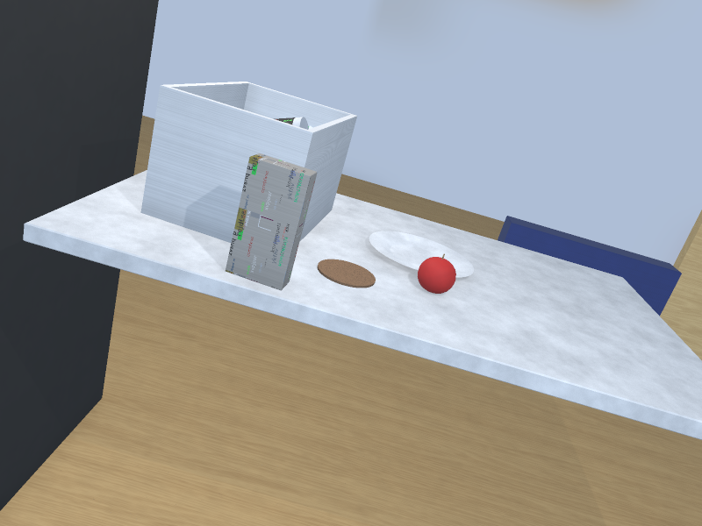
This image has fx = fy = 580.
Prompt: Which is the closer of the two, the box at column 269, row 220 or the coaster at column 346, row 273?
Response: the box

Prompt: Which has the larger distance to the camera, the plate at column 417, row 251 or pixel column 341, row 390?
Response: pixel column 341, row 390

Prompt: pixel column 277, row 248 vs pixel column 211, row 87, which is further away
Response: pixel column 211, row 87

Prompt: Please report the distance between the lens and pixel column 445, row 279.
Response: 1.000 m

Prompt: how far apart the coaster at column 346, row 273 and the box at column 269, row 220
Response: 0.204 m

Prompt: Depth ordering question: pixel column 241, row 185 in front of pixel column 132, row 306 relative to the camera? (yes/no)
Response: yes

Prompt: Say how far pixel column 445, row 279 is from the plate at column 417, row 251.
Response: 0.226 m

